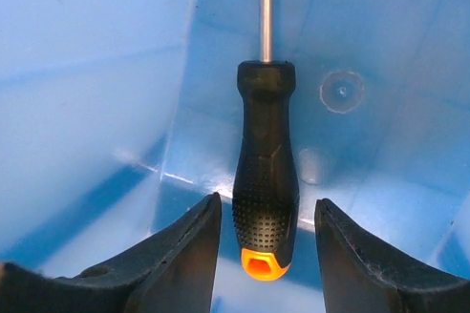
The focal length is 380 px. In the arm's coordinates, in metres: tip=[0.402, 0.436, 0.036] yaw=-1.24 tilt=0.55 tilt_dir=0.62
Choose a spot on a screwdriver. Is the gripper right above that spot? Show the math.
Screwdriver: pixel (266, 187)
Where the gripper would land: (266, 205)
Error right in the image ≈ 0.003 m
Error up in the image ≈ 0.015 m
Image right, in the arm's axes = (cos(yaw), sin(yaw)) = (cos(-1.24), sin(-1.24)) = (0.325, -0.946)
Image up, in the arm's axes = (-sin(yaw), cos(yaw)) = (0.946, 0.325)
Move = error right · image right + error up · image up = 0.003 · (0.325, -0.946) + 0.015 · (0.946, 0.325) = (0.015, 0.002) m
Target = tip + move = (0.402, 0.436) + (0.015, 0.002) = (0.417, 0.438) m
Length of the move = √(0.015² + 0.002²) = 0.015 m
Lined up (within 0.02 m)? 0.015 < 0.02, so yes
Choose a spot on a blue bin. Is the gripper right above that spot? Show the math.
Blue bin: pixel (427, 39)
Where the gripper would land: (266, 205)
Error right in the image ≈ 0.056 m
Error up in the image ≈ 0.063 m
Image right, in the arm's axes = (cos(yaw), sin(yaw)) = (cos(-1.24), sin(-1.24)) = (0.325, -0.946)
Image up, in the arm's axes = (-sin(yaw), cos(yaw)) = (0.946, 0.325)
Move = error right · image right + error up · image up = 0.056 · (0.325, -0.946) + 0.063 · (0.946, 0.325) = (0.078, -0.033) m
Target = tip + move = (0.402, 0.436) + (0.078, -0.033) = (0.480, 0.403) m
Length of the move = √(0.078² + (-0.033)²) = 0.085 m
Lined up (within 0.02 m)? 0.085 ≥ 0.02, so no
